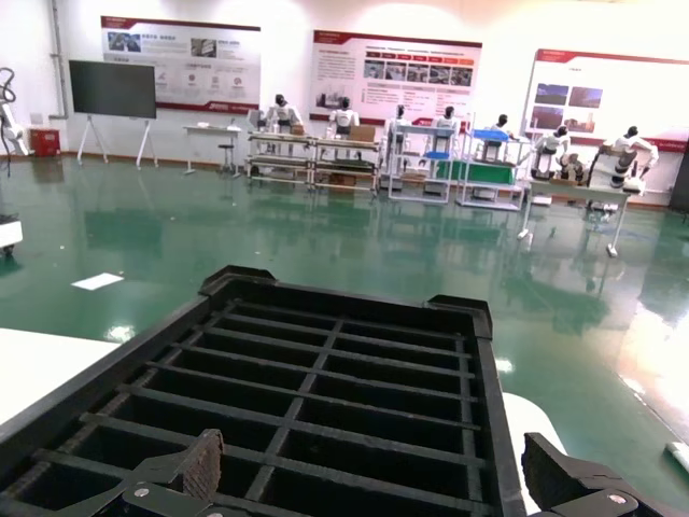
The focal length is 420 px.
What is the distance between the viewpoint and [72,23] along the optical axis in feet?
21.03

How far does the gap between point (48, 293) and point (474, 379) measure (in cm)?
279.6

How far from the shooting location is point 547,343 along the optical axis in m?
2.44

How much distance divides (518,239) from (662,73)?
11.622ft

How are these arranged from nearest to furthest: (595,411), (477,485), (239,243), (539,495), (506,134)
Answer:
1. (539,495)
2. (477,485)
3. (595,411)
4. (239,243)
5. (506,134)

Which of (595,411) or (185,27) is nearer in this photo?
(595,411)

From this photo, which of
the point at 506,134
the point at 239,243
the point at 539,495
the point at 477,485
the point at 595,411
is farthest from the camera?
the point at 506,134

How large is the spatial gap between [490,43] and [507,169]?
1.91 meters

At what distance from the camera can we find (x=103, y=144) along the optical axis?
6.94 metres

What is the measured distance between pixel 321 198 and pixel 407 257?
2352 mm

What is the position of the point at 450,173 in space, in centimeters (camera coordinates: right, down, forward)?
(146.4, -123.1, 594.9)

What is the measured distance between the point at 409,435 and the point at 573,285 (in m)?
3.59

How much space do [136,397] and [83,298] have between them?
2503mm

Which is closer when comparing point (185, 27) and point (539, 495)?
point (539, 495)

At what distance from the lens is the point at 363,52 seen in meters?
6.24

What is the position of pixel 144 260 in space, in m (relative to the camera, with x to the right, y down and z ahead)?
(-1.513, -0.008, 3.148)

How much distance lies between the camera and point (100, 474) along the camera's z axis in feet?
0.91

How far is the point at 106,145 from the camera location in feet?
22.79

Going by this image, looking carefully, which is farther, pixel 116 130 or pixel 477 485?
pixel 116 130

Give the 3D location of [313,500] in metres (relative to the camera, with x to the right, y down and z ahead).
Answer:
(-0.022, 0.162, 0.284)

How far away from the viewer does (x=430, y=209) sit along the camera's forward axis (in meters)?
5.67

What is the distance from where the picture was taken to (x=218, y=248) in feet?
11.78

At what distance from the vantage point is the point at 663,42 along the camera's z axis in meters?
5.70
